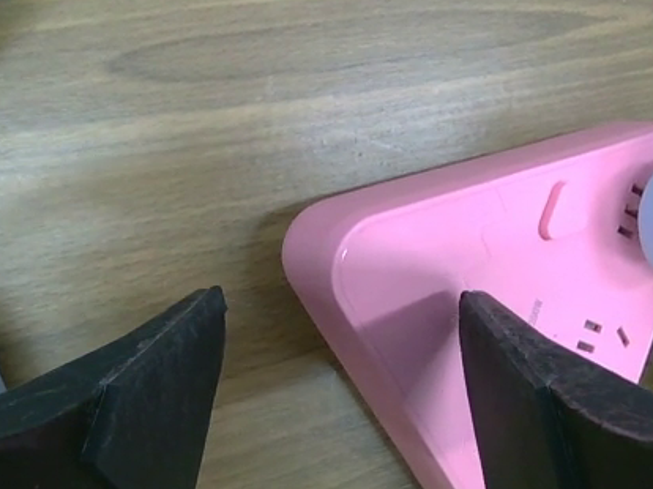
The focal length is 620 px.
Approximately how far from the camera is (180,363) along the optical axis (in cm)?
12.0

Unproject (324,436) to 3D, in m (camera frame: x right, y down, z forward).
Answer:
(0.000, 0.059, 0.192)

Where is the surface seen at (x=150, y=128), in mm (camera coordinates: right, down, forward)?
(-48, -32, 173)

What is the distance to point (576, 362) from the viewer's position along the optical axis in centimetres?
9.5

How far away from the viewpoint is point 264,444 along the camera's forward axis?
188 mm

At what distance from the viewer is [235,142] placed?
17.9cm

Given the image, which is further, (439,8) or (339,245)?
(439,8)

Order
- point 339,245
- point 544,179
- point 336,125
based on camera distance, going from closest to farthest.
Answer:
point 339,245
point 544,179
point 336,125

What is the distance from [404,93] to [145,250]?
0.090 meters

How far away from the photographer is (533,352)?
9.9cm

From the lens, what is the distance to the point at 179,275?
178 mm

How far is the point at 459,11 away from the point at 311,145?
0.065 m

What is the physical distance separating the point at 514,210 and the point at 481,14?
77 mm

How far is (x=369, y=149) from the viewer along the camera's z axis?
189 mm

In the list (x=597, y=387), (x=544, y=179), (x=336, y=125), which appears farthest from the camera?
(x=336, y=125)

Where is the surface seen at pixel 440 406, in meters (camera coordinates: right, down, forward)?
(0.028, 0.040, 0.152)

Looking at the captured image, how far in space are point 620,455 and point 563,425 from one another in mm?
17

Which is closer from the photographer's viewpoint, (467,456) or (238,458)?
(467,456)

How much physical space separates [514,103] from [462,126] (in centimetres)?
2.1

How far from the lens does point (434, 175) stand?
16.5cm

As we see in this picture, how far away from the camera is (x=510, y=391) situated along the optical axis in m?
0.103

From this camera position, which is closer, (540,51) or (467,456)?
(467,456)

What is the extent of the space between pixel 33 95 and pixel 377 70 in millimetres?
96
